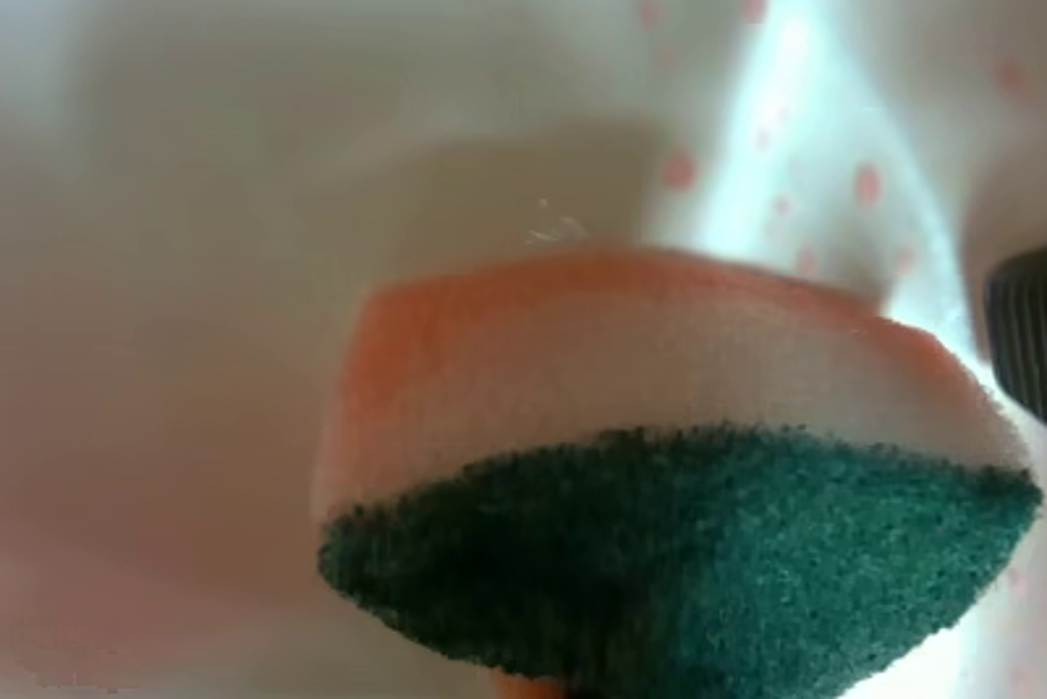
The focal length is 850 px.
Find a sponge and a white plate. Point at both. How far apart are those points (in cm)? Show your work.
Sponge: pixel (668, 543), depth ≈ 6.3 cm
White plate: pixel (121, 252), depth ≈ 7.0 cm
Offset in the image plane ≈ 5.1 cm
Depth offset = 7.0 - 6.3 = 0.7 cm
Distance = √(offset in the image plane² + depth offset²) = √(5.1² + 0.7²) = 5.1 cm
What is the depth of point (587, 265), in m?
0.076
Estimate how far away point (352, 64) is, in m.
0.068
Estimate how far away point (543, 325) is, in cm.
7.2
